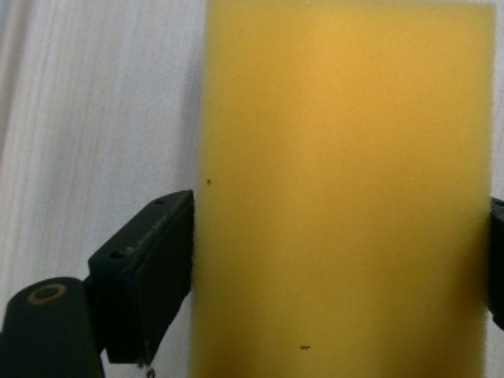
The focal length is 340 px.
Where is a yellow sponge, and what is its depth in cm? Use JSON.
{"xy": [342, 189], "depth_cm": 7.0}
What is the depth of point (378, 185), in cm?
7.0
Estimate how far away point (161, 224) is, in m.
0.076
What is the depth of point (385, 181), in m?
0.071
